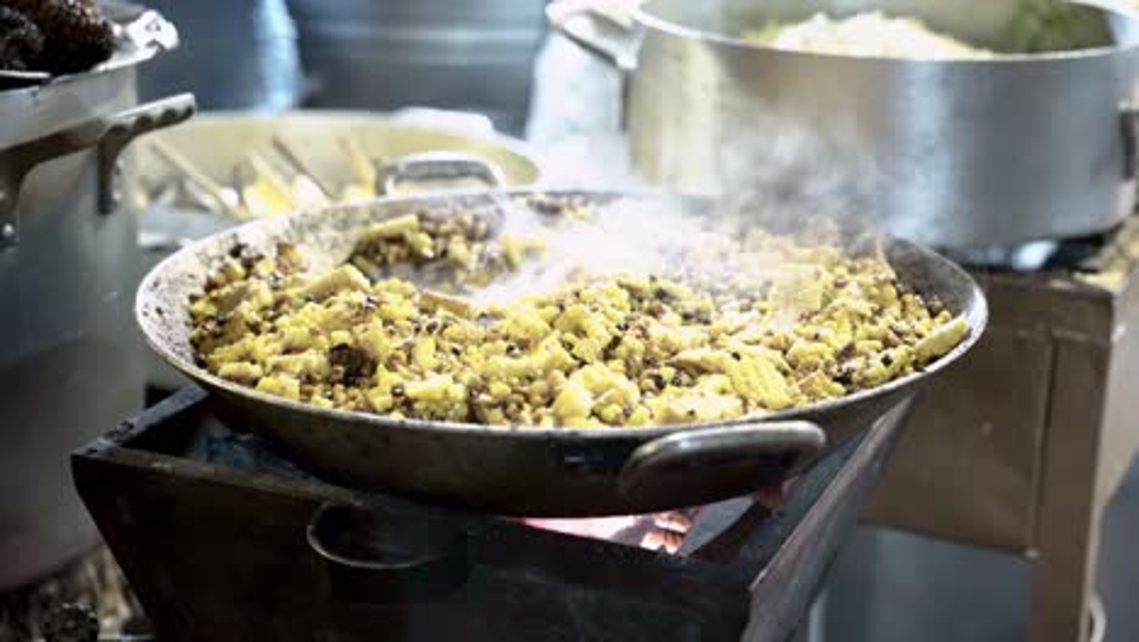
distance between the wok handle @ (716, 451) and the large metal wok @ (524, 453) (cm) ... 12
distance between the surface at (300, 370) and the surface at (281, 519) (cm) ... 10
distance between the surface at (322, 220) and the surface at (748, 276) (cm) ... 34
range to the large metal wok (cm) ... 146
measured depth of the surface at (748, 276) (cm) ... 179
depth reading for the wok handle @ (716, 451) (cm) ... 143
